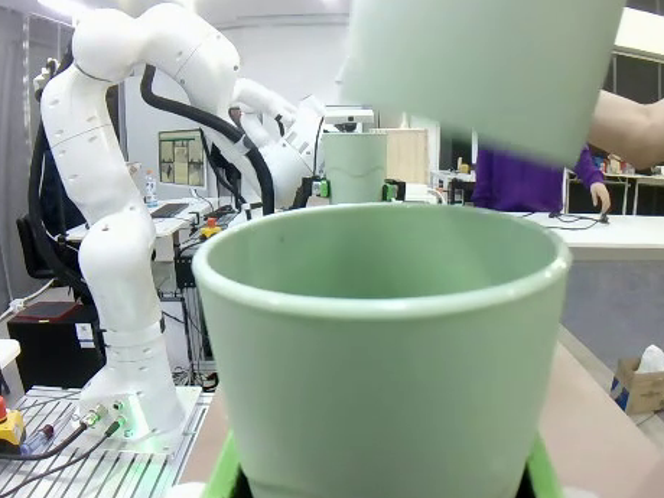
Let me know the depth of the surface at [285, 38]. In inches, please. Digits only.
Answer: 219.6
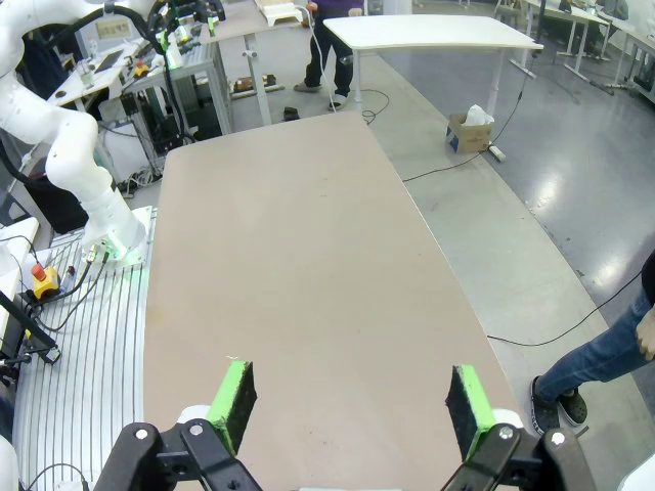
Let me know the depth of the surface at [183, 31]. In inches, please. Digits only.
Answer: 96.3
